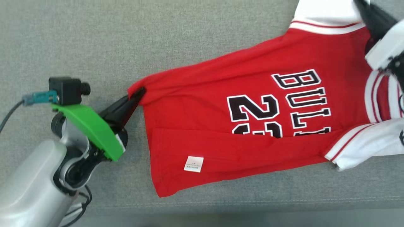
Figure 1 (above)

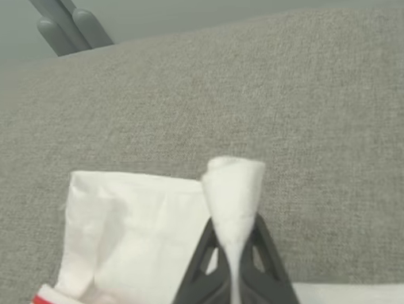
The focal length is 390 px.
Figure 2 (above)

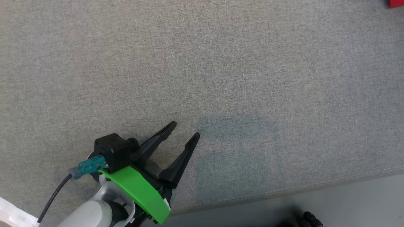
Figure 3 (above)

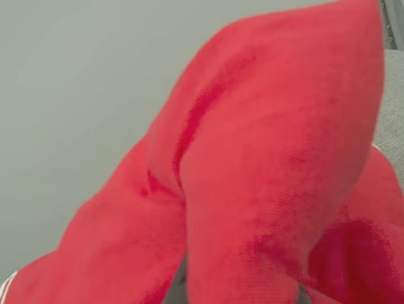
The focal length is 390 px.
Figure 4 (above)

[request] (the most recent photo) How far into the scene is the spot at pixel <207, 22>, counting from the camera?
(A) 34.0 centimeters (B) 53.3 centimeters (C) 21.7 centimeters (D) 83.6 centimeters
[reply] (B) 53.3 centimeters
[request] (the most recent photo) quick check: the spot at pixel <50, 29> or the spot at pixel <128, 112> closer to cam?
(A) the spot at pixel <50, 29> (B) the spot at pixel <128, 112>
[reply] (A) the spot at pixel <50, 29>
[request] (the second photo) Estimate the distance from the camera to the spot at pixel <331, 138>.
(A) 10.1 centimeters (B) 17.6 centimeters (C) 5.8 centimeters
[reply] (B) 17.6 centimeters
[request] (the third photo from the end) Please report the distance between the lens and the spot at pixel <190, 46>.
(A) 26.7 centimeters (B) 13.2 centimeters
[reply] (A) 26.7 centimeters
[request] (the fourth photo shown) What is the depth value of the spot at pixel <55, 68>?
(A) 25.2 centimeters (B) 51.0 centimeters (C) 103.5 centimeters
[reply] (B) 51.0 centimeters
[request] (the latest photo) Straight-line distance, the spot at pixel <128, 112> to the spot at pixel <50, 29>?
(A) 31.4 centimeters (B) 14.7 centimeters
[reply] (B) 14.7 centimeters
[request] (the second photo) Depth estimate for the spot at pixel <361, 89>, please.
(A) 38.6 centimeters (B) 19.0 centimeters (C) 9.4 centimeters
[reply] (B) 19.0 centimeters
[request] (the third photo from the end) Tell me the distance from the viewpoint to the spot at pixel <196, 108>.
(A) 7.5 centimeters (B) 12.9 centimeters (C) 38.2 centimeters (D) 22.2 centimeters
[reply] (D) 22.2 centimeters
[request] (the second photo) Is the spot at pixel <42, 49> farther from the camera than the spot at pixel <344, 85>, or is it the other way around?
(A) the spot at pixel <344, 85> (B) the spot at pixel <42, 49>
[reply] (B) the spot at pixel <42, 49>
